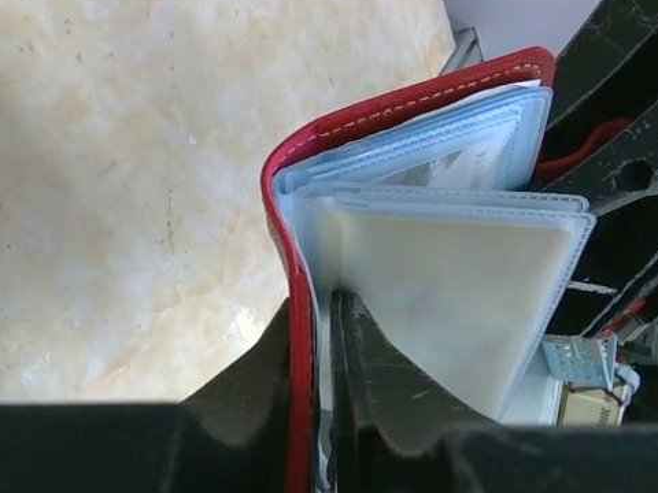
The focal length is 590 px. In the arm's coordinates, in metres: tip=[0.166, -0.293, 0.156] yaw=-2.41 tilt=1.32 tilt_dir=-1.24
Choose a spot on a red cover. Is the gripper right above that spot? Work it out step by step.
Red cover: pixel (379, 114)
Spot straight below the gripper: (326, 308)
Offset right in the image ≈ -0.017 m, ignoring height (the point only appears right of the landing spot because of the viewpoint)
Offset up in the image ≈ 0.039 m
Image right, in the arm's axes = (cos(yaw), sin(yaw)) = (cos(-2.41), sin(-2.41)) = (-0.744, -0.668)
Image up, in the arm's axes = (-sin(yaw), cos(yaw)) = (0.668, -0.744)
Move = offset right × image right + offset up × image up = -0.017 × (-0.744, -0.668) + 0.039 × (0.668, -0.744) = (0.039, -0.018) m
Target = tip + move = (0.166, -0.293) + (0.039, -0.018) = (0.205, -0.311) m
Distance to move = √(0.039² + (-0.018)²) = 0.043 m
Lined up (within 0.02 m)? 0.043 ≥ 0.02, so no
